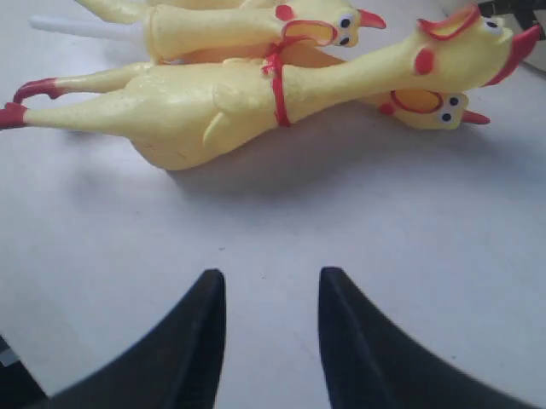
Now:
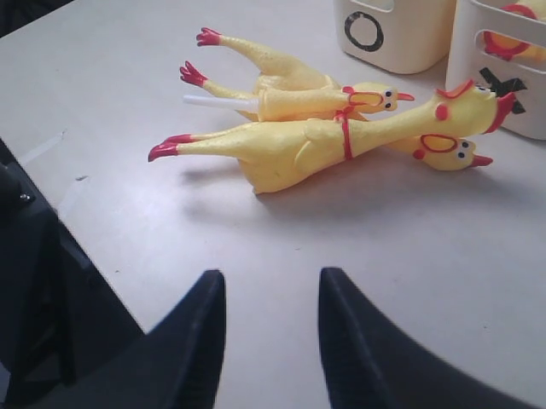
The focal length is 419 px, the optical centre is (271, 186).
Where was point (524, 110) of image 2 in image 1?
[544, 36]
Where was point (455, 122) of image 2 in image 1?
[442, 76]
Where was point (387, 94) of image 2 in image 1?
[344, 23]
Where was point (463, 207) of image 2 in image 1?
[442, 184]
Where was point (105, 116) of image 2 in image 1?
out of view
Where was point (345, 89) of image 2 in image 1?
[279, 11]
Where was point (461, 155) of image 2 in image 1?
[447, 117]
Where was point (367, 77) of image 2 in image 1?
out of view
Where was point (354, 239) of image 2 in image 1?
[295, 234]
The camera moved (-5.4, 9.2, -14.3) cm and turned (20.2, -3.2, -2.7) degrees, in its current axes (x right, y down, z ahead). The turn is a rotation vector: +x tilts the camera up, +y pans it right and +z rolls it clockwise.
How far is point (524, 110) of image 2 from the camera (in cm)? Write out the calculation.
Same point in image 1: (544, 36)
Lens distortion: small
With the camera's turn undone = (544, 36) rotated by (-20.2, 3.2, 2.7) degrees = (566, 200)
Parallax in y = 200 - 110 = 90 px
Pixels from centre = 200 - 186 = 14 px
Depth = (focal length × move down - pixels from centre × move ahead) / parallax = (419 × 9.2 - 14 × (-14.3)) / 90 = (3854.8 - (-200.2)) / 90 = 4055 / 90 = 45.1 cm
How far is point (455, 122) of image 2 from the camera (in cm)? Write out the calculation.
Same point in image 1: (442, 76)
Lens distortion: small
With the camera's turn undone = (442, 76) rotated by (-20.2, 3.2, 2.7) degrees = (467, 234)
Parallax in y = 234 - 122 = 112 px
Pixels from centre = 234 - 186 = 48 px
Depth = (focal length × move down - pixels from centre × move ahead) / parallax = (419 × 9.2 - 48 × (-14.3)) / 112 = (3854.8 - (-686.4)) / 112 = 4541.2 / 112 = 40.5 cm
